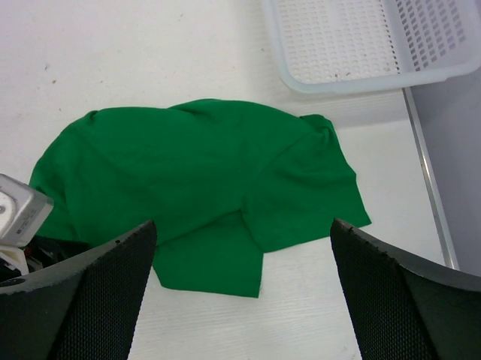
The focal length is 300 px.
Prompt: Is the green cloth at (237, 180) positioned to the left or right of the gripper in this frame?
Response: left

Prompt: how far ahead of the gripper tips is the green cloth along its axis
(Unit: inches)
Response: 7

